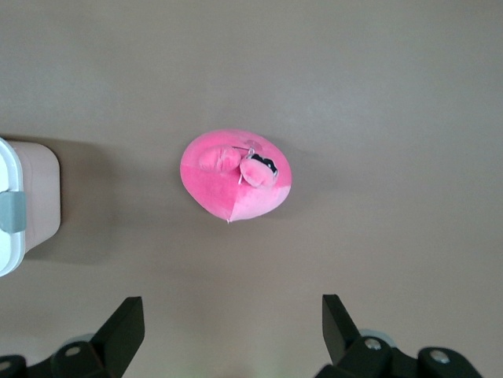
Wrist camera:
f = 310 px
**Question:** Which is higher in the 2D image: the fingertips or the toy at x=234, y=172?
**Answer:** The toy at x=234, y=172

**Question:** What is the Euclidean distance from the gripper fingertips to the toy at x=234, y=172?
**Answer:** Roughly 11.6 inches

